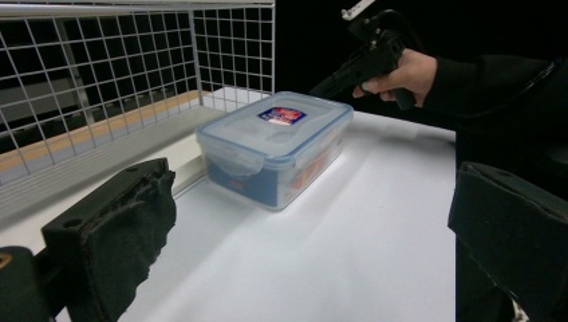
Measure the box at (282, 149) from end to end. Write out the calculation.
True size ≈ 19.2 cm
Edges: (211, 179), (350, 121)
Size in the image = √((350 - 211)² + (179 - 121)²) = 151 px
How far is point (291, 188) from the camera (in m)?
0.308
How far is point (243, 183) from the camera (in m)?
0.318
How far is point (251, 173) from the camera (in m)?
0.301
